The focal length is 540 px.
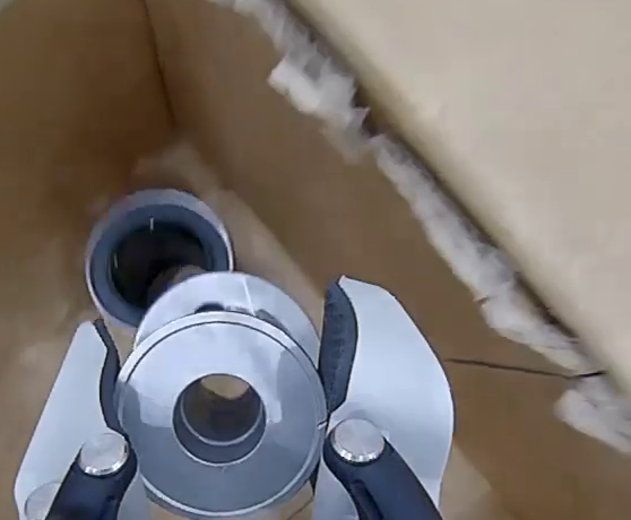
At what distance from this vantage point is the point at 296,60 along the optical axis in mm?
117

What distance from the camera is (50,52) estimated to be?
15.0 cm

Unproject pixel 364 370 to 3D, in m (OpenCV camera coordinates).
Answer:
(0.008, 0.021, 0.099)

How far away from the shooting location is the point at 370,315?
4.28 inches

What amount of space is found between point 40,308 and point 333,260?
13.7 centimetres

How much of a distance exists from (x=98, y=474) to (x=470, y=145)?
0.089m

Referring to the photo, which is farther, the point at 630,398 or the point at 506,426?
the point at 506,426

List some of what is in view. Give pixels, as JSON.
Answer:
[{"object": "silver metal ring", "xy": [155, 415]}, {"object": "dark grey ring", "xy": [160, 259]}]

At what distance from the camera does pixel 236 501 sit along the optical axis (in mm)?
105

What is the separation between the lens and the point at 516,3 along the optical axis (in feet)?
0.366

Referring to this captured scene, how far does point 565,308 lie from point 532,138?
0.034 m

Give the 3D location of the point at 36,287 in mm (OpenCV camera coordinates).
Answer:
(-128, 14, 242)

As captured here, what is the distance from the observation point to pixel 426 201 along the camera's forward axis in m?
0.117

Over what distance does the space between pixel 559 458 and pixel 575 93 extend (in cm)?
10.8

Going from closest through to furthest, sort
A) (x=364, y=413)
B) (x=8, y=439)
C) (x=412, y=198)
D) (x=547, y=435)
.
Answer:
(x=364, y=413), (x=412, y=198), (x=547, y=435), (x=8, y=439)

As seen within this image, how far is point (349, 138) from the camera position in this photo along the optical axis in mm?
124

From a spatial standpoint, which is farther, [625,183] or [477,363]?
[477,363]

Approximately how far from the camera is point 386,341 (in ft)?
0.341
